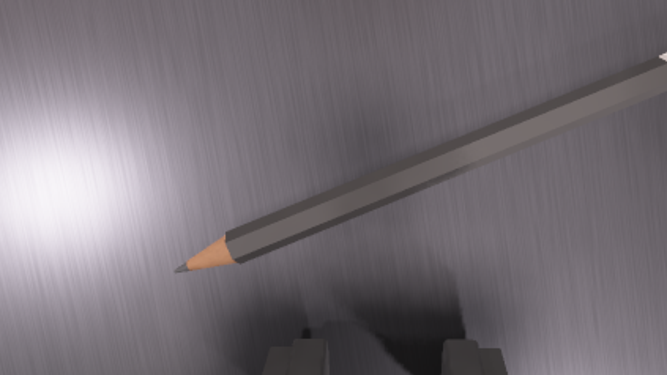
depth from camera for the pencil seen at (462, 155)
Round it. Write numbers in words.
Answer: twelve centimetres
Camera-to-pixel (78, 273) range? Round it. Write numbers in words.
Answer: thirteen centimetres
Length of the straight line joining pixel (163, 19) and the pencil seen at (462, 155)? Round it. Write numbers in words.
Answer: eight centimetres
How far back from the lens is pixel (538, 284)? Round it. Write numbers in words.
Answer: thirteen centimetres
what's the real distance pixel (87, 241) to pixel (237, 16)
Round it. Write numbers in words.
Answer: seven centimetres
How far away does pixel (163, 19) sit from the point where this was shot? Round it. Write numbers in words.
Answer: thirteen centimetres
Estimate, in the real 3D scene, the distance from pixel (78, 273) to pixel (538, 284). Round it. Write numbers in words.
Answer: twelve centimetres
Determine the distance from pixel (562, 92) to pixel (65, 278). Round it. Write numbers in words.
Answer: thirteen centimetres
